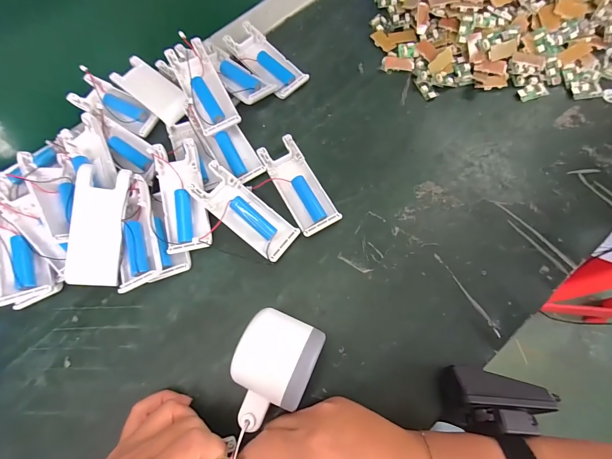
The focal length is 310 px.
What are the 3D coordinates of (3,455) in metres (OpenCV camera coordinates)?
(-0.237, 0.177, 0.242)

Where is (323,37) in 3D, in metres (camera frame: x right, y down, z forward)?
(0.021, -0.228, 0.366)

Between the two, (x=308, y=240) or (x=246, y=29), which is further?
(x=246, y=29)

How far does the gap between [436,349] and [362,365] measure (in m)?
0.062

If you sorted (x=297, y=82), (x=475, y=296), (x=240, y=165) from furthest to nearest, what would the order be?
(x=297, y=82) > (x=240, y=165) > (x=475, y=296)

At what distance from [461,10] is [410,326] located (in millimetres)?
341

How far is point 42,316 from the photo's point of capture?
11.19 inches

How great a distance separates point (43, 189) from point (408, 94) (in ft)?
1.216

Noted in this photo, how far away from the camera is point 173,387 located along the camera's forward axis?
10.20 inches

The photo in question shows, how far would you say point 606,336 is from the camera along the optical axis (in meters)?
0.879

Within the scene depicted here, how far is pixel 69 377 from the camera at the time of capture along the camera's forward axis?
0.267 m

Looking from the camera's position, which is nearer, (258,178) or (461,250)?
(461,250)

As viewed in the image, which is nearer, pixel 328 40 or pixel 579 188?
pixel 579 188

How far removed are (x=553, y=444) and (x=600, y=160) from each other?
259mm

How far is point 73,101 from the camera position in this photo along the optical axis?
335 millimetres

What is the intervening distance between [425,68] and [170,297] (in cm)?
35.3

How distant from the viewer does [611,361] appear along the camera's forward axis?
0.876 metres

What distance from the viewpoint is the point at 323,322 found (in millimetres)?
273

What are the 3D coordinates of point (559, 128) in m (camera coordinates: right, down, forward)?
(0.255, -0.101, 0.310)

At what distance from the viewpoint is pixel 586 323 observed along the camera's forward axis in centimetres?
88.2

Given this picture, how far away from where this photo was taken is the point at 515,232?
0.282m

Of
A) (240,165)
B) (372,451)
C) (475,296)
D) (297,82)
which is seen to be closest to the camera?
(372,451)

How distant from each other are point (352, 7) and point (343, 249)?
30.5 cm
